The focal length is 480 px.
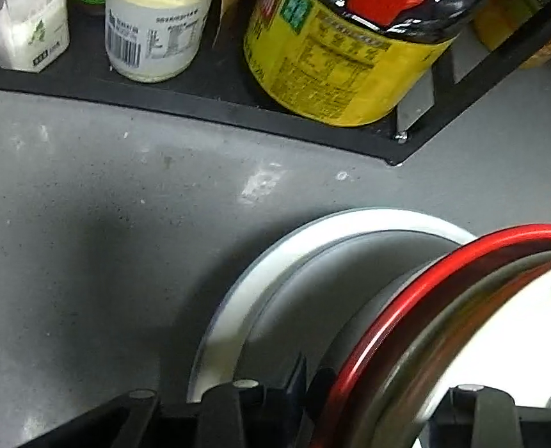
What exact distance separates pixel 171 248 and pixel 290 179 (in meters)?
0.074

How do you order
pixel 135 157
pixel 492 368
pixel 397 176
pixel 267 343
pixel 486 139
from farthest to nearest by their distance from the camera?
pixel 486 139 > pixel 397 176 > pixel 135 157 > pixel 267 343 > pixel 492 368

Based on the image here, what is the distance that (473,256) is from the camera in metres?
0.134

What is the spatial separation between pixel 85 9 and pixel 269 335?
0.204m

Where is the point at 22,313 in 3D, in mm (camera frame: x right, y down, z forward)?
(-121, 39, 201)

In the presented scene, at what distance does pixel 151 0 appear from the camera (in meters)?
0.190

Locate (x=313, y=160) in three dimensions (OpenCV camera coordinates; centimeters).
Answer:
(2.1, -3.5, 26.8)

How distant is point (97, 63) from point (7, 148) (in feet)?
0.214

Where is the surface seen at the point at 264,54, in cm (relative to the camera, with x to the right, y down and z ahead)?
(-0.7, -8.2, 22.5)

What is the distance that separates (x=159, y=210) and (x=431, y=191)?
163 millimetres

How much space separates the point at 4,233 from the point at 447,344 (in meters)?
0.203

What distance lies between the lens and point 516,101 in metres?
0.338

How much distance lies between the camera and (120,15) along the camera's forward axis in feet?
0.655

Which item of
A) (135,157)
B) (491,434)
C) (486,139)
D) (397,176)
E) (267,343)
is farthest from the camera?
(486,139)

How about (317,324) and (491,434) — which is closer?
(491,434)

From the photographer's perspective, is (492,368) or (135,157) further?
(135,157)

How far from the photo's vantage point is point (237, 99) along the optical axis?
0.825 ft

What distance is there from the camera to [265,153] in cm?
26.1

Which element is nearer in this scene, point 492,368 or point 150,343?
point 492,368

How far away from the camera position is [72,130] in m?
0.233

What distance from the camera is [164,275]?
0.742ft

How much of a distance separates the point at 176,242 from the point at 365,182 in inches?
4.45

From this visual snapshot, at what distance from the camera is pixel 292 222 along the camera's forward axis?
0.253 m
